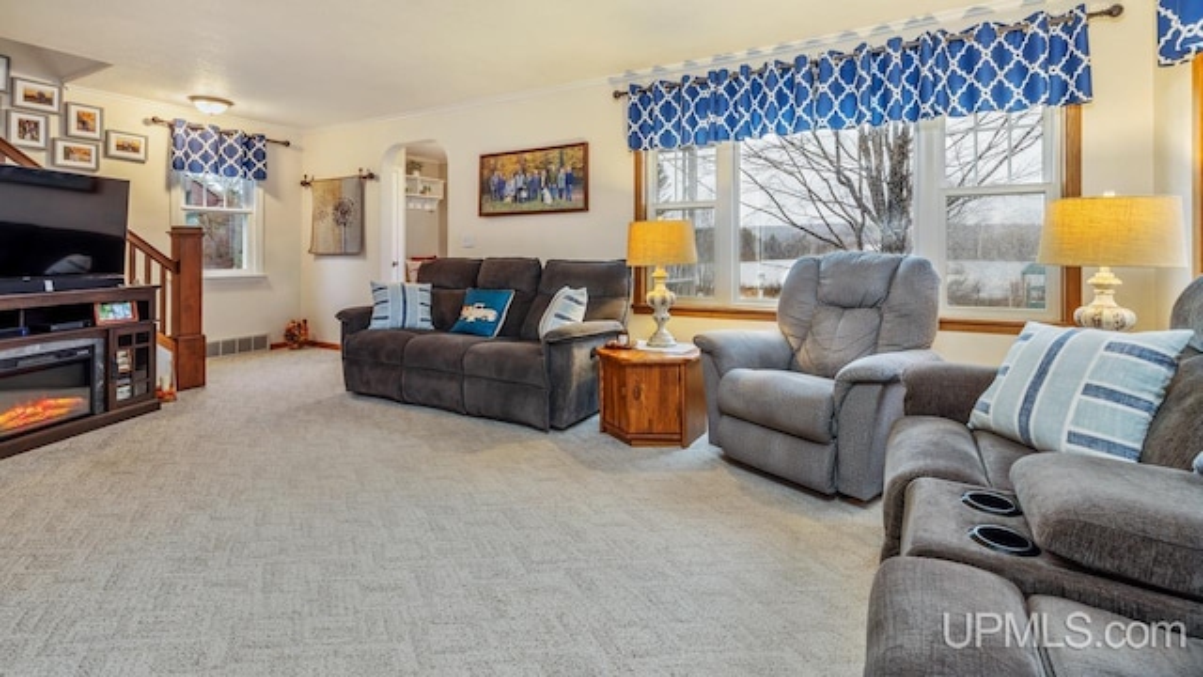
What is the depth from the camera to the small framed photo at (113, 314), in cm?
408.2
